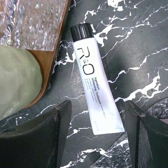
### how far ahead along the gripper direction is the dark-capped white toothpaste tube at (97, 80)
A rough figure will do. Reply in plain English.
The approach-axis offset between the TCP and the dark-capped white toothpaste tube at (97, 80) is 5cm.

